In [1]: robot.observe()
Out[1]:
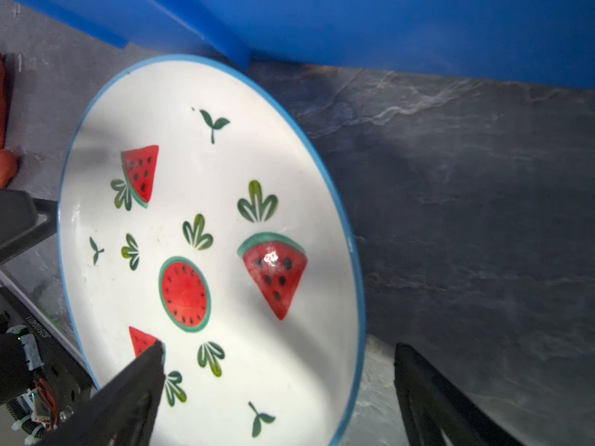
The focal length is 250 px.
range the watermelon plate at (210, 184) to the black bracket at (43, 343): 11.1 in
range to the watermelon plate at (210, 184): 4.8 in
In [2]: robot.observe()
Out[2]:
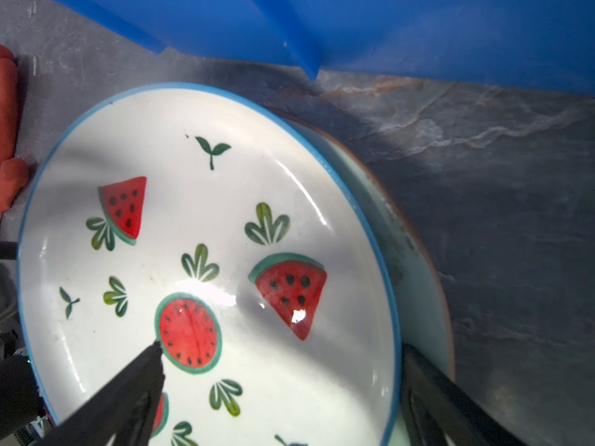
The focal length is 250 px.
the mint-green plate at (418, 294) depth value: 3.6 in
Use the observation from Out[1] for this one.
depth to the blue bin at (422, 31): 2.9 in
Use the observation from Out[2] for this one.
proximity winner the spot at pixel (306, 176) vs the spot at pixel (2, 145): the spot at pixel (306, 176)
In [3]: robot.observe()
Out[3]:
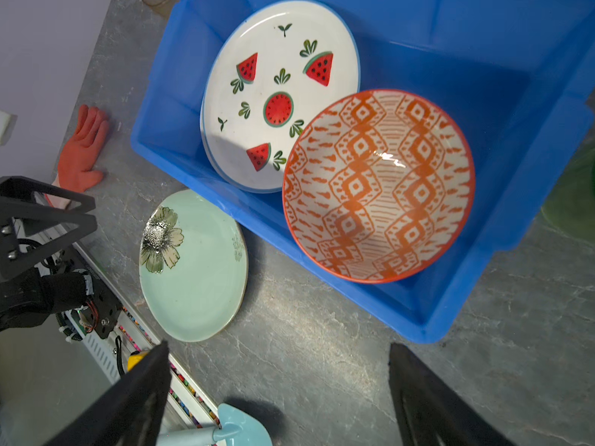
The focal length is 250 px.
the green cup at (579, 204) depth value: 9.1 in
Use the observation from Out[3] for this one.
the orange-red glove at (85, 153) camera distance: 17.9 in
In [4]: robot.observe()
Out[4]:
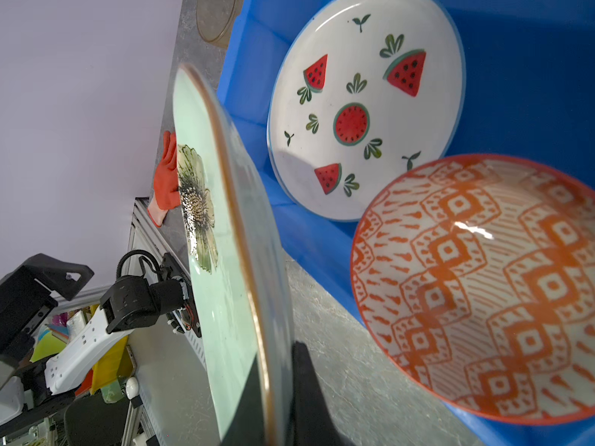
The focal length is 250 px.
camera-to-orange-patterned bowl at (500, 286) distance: 6.4 in
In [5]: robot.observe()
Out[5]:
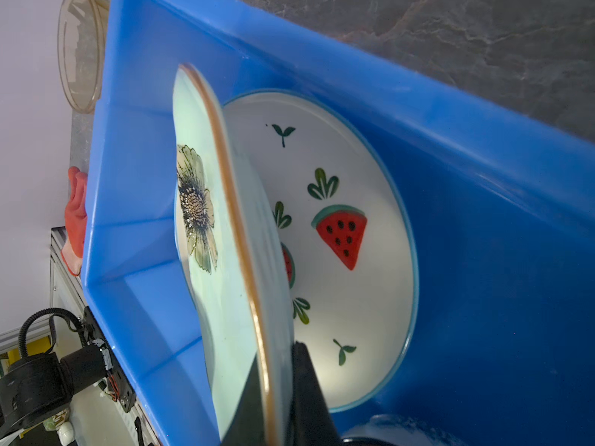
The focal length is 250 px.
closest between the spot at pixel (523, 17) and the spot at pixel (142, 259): the spot at pixel (523, 17)
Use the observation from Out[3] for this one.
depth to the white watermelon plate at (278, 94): 11.6 in
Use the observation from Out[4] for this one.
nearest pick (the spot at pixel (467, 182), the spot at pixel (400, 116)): the spot at pixel (467, 182)
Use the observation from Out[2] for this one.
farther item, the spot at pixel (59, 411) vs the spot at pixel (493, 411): the spot at pixel (59, 411)
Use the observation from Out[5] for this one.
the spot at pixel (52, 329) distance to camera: 25.4 in
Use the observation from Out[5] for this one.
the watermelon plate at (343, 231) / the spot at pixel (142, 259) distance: 8.4 in
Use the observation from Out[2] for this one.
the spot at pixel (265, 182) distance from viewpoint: 4.2 in
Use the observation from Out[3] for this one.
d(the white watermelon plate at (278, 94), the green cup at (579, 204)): 11.6 in
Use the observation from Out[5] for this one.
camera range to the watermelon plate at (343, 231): 5.6 in
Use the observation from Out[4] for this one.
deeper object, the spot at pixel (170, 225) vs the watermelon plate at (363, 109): the spot at pixel (170, 225)
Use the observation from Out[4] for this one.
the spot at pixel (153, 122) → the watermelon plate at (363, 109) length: 23.1 in
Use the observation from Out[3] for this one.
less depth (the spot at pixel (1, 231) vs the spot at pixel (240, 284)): the spot at pixel (1, 231)
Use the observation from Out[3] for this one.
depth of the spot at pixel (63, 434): 2.4 in
